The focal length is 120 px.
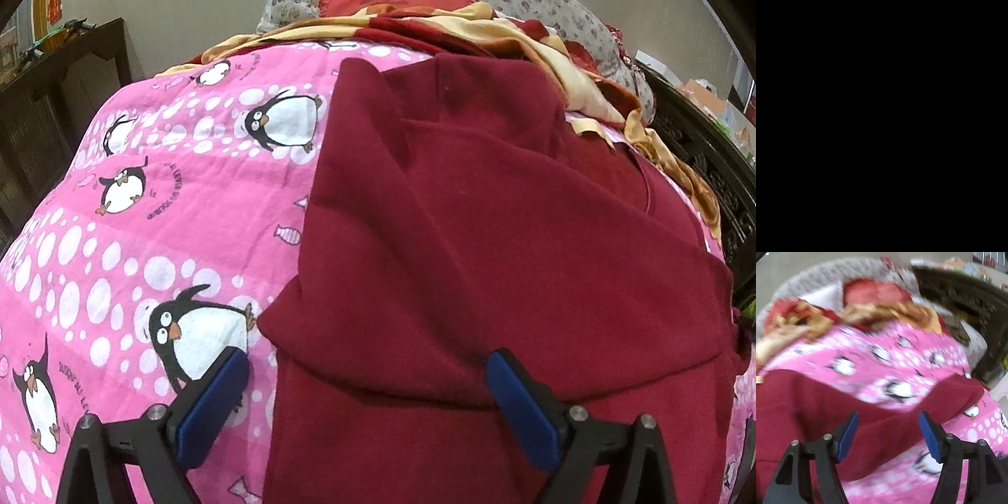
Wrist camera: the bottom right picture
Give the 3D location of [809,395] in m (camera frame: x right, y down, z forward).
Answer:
(-0.118, 0.027, 0.164)

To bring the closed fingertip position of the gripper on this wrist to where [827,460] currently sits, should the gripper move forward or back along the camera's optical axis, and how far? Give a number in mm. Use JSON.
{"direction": "back", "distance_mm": 78}

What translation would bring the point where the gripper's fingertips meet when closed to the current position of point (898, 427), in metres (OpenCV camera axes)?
(0.013, 0.025, 0.023)

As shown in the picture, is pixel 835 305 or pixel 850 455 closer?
pixel 850 455

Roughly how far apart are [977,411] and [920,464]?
5.26 inches

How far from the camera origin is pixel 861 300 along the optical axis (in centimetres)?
56.3

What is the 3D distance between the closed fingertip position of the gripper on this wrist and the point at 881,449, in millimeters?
54

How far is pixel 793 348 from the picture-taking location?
238 millimetres

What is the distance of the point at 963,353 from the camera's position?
1.026ft

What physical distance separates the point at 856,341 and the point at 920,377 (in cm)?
15.1

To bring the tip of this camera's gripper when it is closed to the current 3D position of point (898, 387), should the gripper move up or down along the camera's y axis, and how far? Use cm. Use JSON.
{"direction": "up", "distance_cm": 2.6}

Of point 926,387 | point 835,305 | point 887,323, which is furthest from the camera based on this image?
point 835,305

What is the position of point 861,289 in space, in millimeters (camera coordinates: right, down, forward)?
(-132, -538, 575)

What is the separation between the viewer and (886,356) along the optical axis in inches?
10.92

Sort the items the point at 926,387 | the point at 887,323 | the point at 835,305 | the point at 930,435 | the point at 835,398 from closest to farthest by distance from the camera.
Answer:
1. the point at 930,435
2. the point at 835,398
3. the point at 926,387
4. the point at 887,323
5. the point at 835,305

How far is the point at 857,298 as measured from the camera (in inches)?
22.42

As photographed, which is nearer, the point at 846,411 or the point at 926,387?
the point at 846,411

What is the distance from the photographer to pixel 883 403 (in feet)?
0.608

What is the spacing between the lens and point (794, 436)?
0.120 m

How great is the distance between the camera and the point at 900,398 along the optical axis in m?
0.183

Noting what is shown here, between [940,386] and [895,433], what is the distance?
0.109 metres

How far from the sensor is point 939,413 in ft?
0.493

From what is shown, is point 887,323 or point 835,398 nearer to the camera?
point 835,398

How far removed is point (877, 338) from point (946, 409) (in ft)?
0.911

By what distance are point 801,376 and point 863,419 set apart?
13.0cm

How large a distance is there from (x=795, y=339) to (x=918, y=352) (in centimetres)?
34.4

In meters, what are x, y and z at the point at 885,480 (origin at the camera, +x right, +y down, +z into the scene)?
(0.001, 0.145, 0.124)
